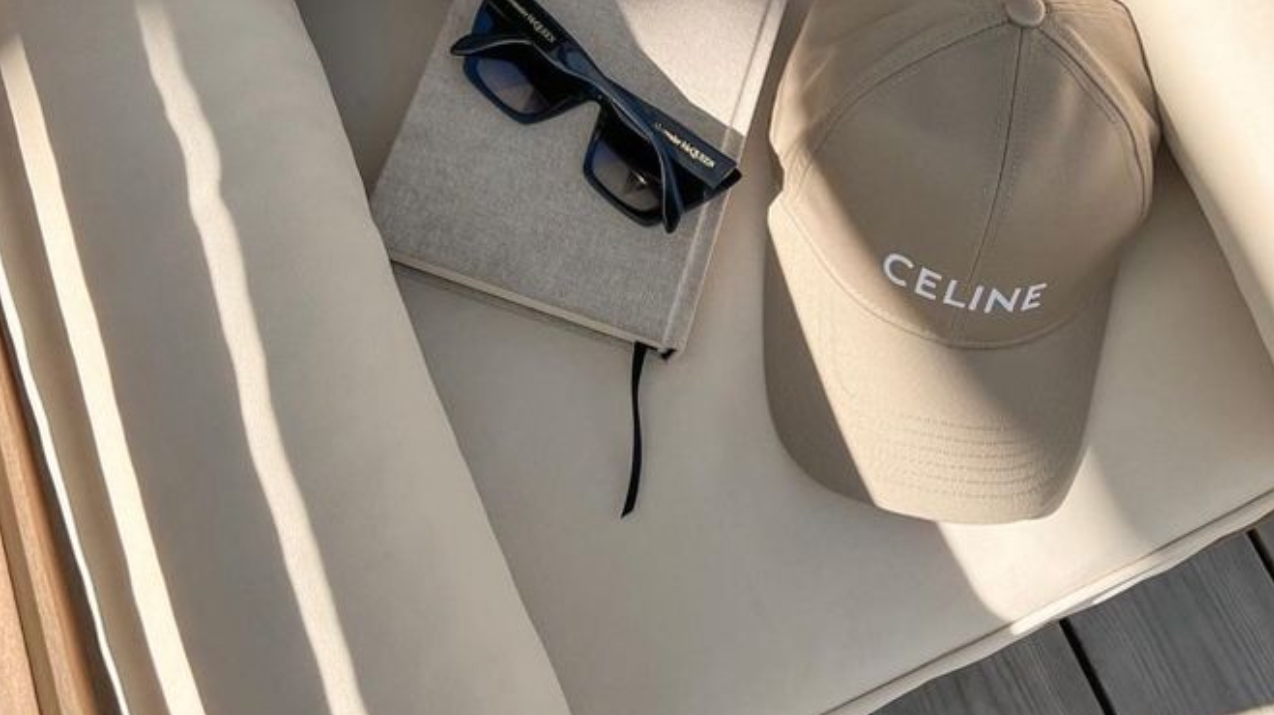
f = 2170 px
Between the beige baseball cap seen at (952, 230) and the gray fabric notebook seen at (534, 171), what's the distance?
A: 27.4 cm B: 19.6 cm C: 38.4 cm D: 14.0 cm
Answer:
B
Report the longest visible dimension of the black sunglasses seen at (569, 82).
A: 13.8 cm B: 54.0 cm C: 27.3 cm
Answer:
A
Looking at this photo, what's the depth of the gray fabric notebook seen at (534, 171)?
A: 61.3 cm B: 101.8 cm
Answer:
B
